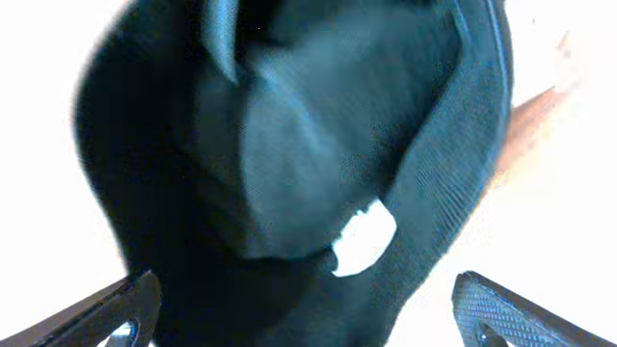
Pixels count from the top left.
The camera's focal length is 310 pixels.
> I'm wondering how far the point at (519, 243) is from the point at (44, 23).
1. 44 centimetres
2. 25 centimetres
1
> I'm wondering how far the point at (604, 245) is from the point at (445, 316).
1. 11 centimetres
2. 6 centimetres
1
> I'm wondering how far the point at (599, 206) is from the point at (581, 236).
1. 2 centimetres
2. 4 centimetres
1
> Distance of the point at (519, 243) from the lens?
1. 20 centimetres
2. 28 centimetres
1
> What depth does the camera see the point at (44, 23) at?
1. 261 centimetres
2. 126 centimetres
3. 61 centimetres
4. 29 centimetres
4
> Would the point at (422, 305) be farther from the viewpoint than the point at (581, 236)?
1. No
2. Yes
2
> What's the z-distance of the point at (599, 206) from the camera?
1. 18 centimetres
2. 84 centimetres
3. 50 centimetres
4. 30 centimetres
1
